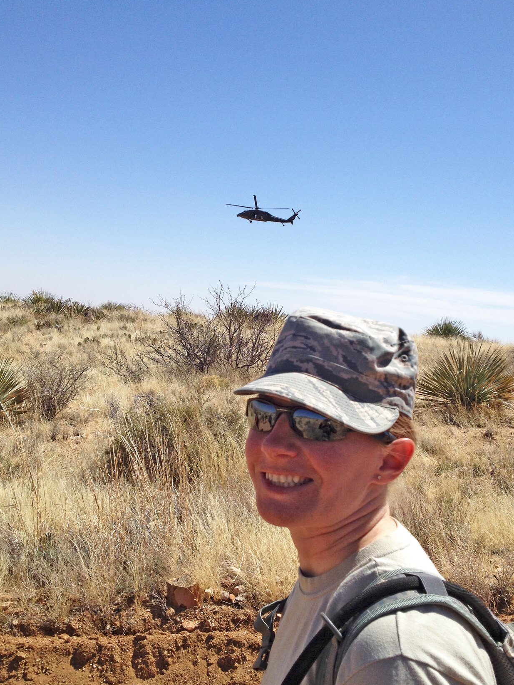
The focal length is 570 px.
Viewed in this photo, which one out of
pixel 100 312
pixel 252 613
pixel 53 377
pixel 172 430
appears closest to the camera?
pixel 252 613

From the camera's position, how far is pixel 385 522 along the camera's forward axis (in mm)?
1446

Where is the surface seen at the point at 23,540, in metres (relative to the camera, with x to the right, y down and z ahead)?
(-1.85, 1.58, 4.57)

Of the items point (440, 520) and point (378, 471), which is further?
point (440, 520)

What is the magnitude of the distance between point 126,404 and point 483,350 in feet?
42.9

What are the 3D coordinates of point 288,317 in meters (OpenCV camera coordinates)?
(0.09, -0.07, 1.61)

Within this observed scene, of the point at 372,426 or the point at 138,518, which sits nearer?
the point at 372,426

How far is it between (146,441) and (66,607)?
2396mm

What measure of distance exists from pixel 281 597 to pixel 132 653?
3.36ft

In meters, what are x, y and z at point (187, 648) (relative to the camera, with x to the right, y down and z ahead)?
(-0.43, 1.88, 3.48)

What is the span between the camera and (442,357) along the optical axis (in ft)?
46.5

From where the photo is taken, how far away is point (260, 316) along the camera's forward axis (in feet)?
56.0

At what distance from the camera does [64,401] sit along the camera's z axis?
10570 millimetres

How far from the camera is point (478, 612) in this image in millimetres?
1123

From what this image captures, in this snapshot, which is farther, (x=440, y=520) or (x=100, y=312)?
(x=100, y=312)

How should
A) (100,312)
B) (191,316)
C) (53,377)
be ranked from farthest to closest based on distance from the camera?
(100,312)
(191,316)
(53,377)

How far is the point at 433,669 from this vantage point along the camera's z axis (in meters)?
0.95

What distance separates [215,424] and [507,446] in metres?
4.70

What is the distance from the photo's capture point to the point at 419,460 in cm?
810

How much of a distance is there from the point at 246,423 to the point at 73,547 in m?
4.28

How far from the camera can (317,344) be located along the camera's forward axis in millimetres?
1471

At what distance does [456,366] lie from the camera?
451 inches

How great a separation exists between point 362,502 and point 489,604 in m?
3.14
